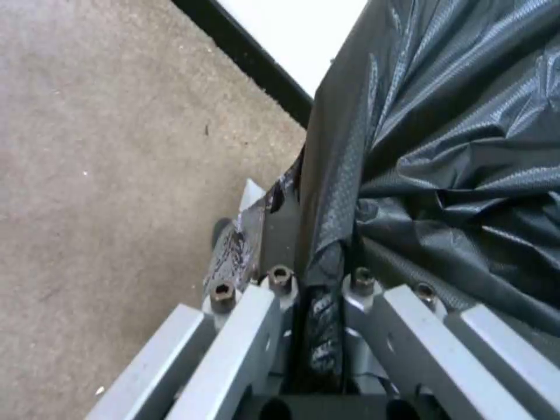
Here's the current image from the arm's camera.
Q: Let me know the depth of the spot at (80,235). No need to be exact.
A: 34 centimeters
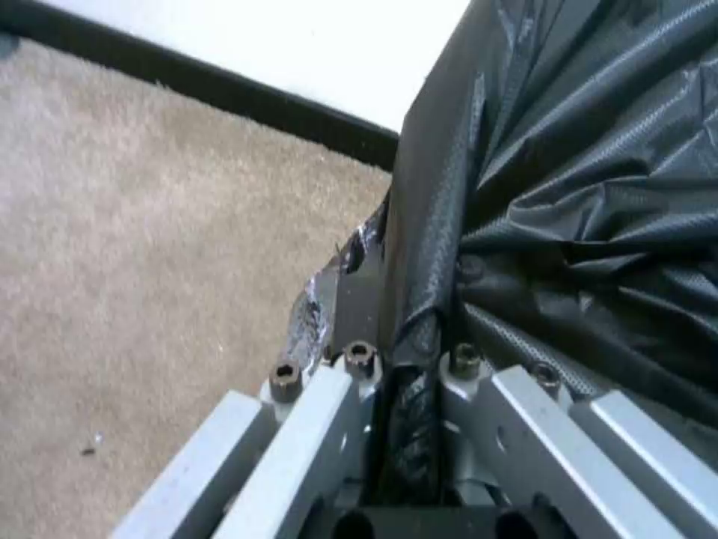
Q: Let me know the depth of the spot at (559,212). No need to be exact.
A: 14 centimeters
